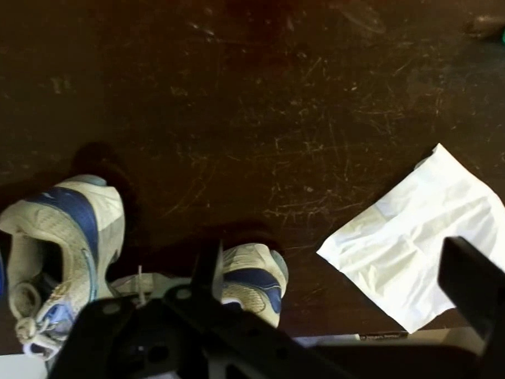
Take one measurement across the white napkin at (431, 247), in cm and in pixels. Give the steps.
Actual span ≈ 19.7 cm
Edge pixels: (371, 299), (495, 193)
Span in pixels = sqrt((495 - 371)^2 + (299 - 193)^2) = 163 px
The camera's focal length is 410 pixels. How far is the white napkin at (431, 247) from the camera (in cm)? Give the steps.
Distance from the camera = focal length * actual span / span in pixels = 410 * 19.7 / 163 = 49.6 cm
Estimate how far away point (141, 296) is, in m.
0.470
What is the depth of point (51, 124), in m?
0.434
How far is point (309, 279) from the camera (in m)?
0.528
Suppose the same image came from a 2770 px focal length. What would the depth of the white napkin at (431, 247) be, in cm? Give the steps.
Distance from the camera = focal length * actual span / span in pixels = 2770 * 19.7 / 163 = 334.8 cm
